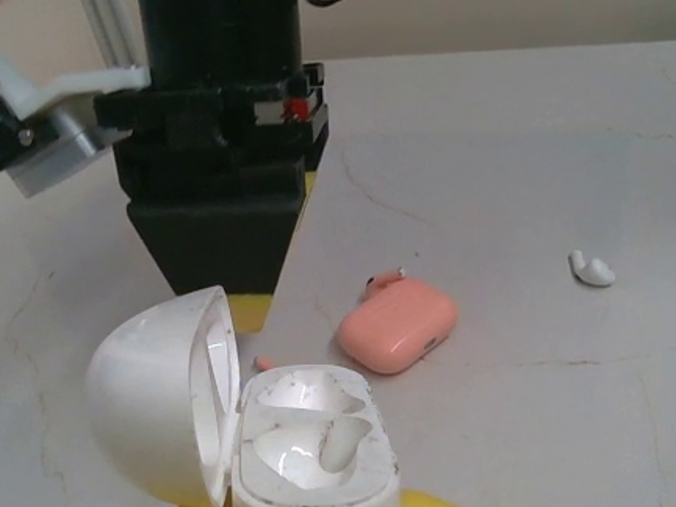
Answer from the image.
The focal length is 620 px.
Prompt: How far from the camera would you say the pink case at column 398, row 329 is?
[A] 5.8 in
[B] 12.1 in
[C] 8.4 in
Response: B

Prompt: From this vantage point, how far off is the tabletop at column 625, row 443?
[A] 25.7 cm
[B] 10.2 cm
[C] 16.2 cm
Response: A

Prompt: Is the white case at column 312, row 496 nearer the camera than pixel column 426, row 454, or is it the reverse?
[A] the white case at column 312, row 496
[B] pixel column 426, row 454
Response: A

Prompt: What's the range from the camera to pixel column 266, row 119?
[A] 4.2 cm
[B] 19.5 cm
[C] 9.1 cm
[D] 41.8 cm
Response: B

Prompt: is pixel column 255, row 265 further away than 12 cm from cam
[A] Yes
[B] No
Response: A

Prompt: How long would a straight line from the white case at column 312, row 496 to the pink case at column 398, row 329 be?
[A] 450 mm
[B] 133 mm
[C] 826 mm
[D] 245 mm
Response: D

